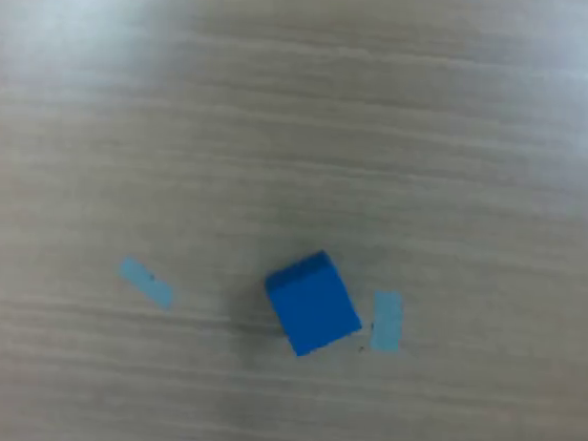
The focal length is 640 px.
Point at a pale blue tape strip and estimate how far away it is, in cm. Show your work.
Location: (131, 270)
Edge pixels: (121, 262), (172, 302)
Size in the image = sqrt((172 - 121)**2 + (302 - 262)**2) = 65 px
True size ~ 2.4 cm
Depth = focal length * true size / size in the image = 640 * 2.4 / 65 = 23.6 cm
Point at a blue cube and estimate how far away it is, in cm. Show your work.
Location: (309, 296)
Edge pixels: (294, 264), (330, 342)
Size in the image = sqrt((330 - 294)**2 + (342 - 264)**2) = 86 px
True size ~ 3.2 cm
Depth = focal length * true size / size in the image = 640 * 3.2 / 86 = 23.8 cm
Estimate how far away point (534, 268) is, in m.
0.245
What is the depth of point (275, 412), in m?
0.251
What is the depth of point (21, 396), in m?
0.247
